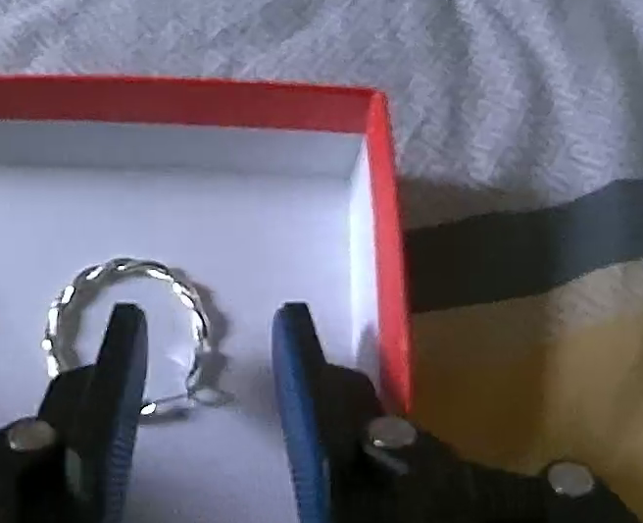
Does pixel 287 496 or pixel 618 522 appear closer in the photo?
pixel 618 522

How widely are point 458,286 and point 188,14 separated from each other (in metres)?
0.116

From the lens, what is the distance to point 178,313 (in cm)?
14.4

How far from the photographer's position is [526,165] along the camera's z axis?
0.537ft

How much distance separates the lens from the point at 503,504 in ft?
0.257

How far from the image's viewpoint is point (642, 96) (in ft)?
0.581

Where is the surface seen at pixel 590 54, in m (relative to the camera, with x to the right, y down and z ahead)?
(0.095, -0.065, 0.183)

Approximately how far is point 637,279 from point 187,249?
0.121m

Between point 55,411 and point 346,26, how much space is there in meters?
0.143

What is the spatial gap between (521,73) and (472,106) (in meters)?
0.024

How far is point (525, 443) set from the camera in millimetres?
135

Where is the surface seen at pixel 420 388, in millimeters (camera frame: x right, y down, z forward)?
(24, 30, 140)

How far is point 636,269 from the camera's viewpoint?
150mm

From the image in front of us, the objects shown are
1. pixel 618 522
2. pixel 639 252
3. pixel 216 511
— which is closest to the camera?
pixel 618 522

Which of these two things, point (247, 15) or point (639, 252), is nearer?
point (639, 252)

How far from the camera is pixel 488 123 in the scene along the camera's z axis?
6.66 inches

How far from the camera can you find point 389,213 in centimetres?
11.9

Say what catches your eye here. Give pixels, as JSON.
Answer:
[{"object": "twisted silver bangle", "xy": [118, 271]}]
